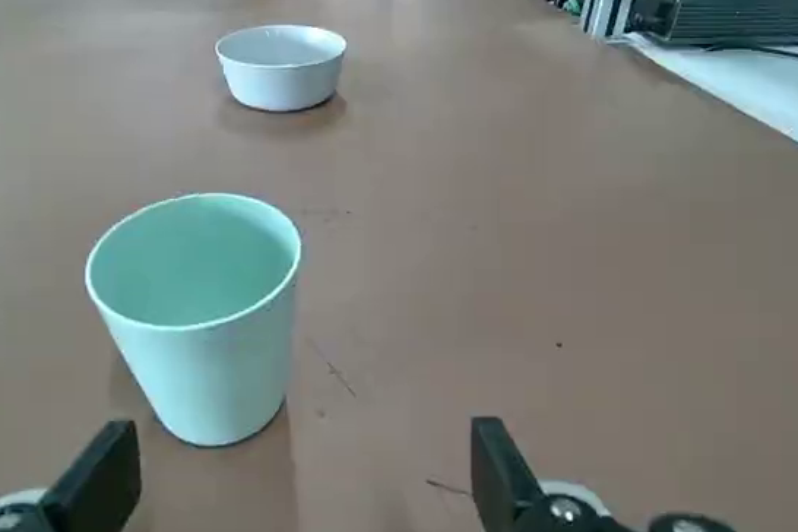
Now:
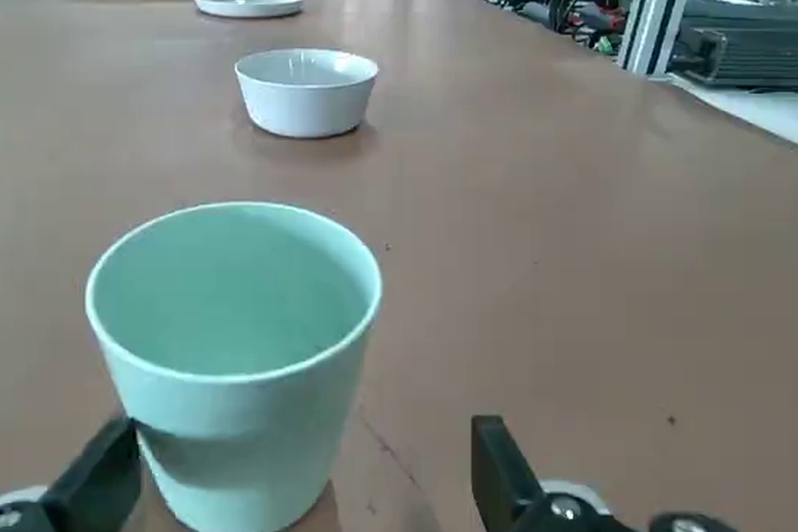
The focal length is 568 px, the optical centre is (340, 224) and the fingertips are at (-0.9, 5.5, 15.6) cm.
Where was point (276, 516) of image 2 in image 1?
[243, 425]
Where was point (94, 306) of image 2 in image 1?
[91, 284]
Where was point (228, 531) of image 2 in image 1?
[206, 438]
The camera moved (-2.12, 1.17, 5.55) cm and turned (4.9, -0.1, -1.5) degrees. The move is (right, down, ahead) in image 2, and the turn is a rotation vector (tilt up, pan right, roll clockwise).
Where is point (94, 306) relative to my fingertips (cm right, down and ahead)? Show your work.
In image 1: (91, 284)
Lens distortion: too large to triangulate
Depth ≈ 13.8 cm
Right of the camera = (x - centre x) · depth / focal length = (94 - 340) · 13.8 / 568 = -6.0 cm
Down from the camera = (y - centre y) · depth / focal length = (306 - 224) · 13.8 / 568 = 2.0 cm
Offset = (right, down, depth) - fingertips = (-6.0, 2.0, 13.8) - (-0.9, 5.5, 15.6) = (-5.1, -3.5, -1.8) cm
Would the fingertips close on that exact spot? no
